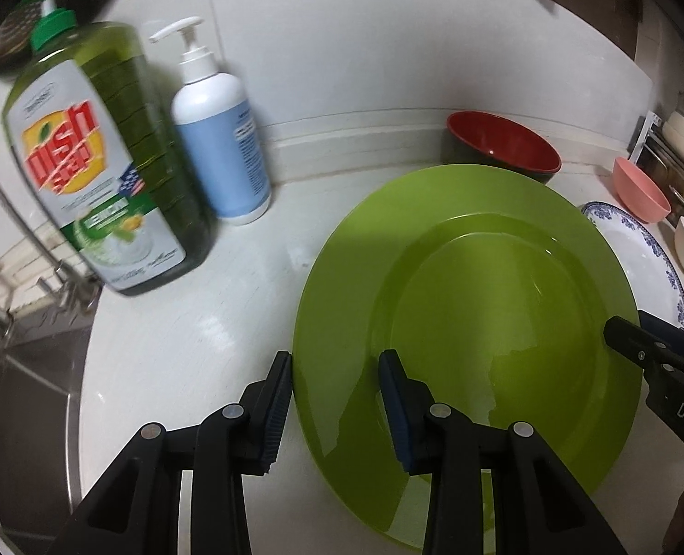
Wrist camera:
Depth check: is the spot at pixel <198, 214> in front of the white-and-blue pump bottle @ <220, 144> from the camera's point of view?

nope

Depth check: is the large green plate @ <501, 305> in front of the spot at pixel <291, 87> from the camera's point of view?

yep

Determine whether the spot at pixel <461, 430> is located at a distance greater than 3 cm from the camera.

yep

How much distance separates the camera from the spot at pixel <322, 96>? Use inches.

The spot at pixel <322, 96> is at a depth of 9.0 in.

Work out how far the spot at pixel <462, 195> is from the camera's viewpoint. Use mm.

The spot at pixel <462, 195> has a depth from the camera of 153 mm.

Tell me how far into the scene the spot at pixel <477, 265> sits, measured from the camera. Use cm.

Measured from the camera, the spot at pixel <477, 265> is 14.7 cm away.

